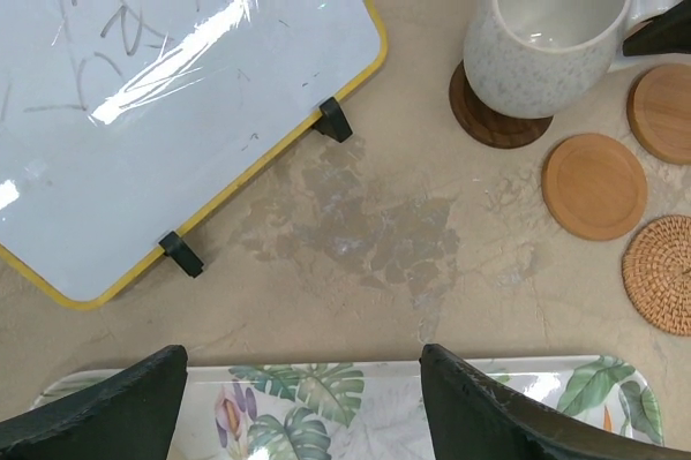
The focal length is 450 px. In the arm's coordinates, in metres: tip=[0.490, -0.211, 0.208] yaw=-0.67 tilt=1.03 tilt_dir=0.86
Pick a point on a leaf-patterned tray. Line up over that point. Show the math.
Leaf-patterned tray: at (310, 455)
Where the gripper would land: (297, 362)
Error right in the picture ≈ 0.010 m
Error up in the picture ≈ -0.064 m
Picture right, in the arm's axes = (cos(yaw), sin(yaw)) = (cos(-0.67), sin(-0.67)) = (0.784, -0.621)
Picture up, in the arm's axes = (-sin(yaw), cos(yaw)) = (0.621, 0.784)
Move = error right × picture right + error up × picture up = 0.010 × (0.784, -0.621) + (-0.064) × (0.621, 0.784) = (-0.032, -0.056) m
Goal = tip + move = (0.490, -0.211) + (-0.032, -0.056) = (0.458, -0.267) m
Distance to move = √((-0.032)² + (-0.056)²) = 0.064 m
Lined up before the move (within 0.02 m)? 0.064 ≥ 0.02, so no
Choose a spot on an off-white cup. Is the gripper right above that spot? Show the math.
Off-white cup: at (535, 54)
Where the gripper would land: (297, 362)
Error right in the picture ≈ 0.137 m
Error up in the picture ≈ 0.176 m
Picture right, in the arm's axes = (cos(yaw), sin(yaw)) = (cos(-0.67), sin(-0.67)) = (0.784, -0.621)
Picture up, in the arm's axes = (-sin(yaw), cos(yaw)) = (0.621, 0.784)
Move = error right × picture right + error up × picture up = 0.137 × (0.784, -0.621) + 0.176 × (0.621, 0.784) = (0.217, 0.053) m
Goal = tip + move = (0.490, -0.211) + (0.217, 0.053) = (0.707, -0.158) m
Distance to move = √(0.217² + 0.053²) = 0.223 m
Lined up (within 0.02 m)? 0.223 ≥ 0.02, so no
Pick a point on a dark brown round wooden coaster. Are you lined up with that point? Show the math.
Dark brown round wooden coaster: at (495, 129)
Where the gripper would land: (297, 362)
Error right in the picture ≈ 0.159 m
Error up in the picture ≈ 0.184 m
Picture right, in the arm's axes = (cos(yaw), sin(yaw)) = (cos(-0.67), sin(-0.67)) = (0.784, -0.621)
Picture up, in the arm's axes = (-sin(yaw), cos(yaw)) = (0.621, 0.784)
Move = error right × picture right + error up × picture up = 0.159 × (0.784, -0.621) + 0.184 × (0.621, 0.784) = (0.239, 0.046) m
Goal = tip + move = (0.490, -0.211) + (0.239, 0.046) = (0.729, -0.165) m
Distance to move = √(0.239² + 0.046²) = 0.243 m
Lined up (within 0.02 m)? 0.243 ≥ 0.02, so no
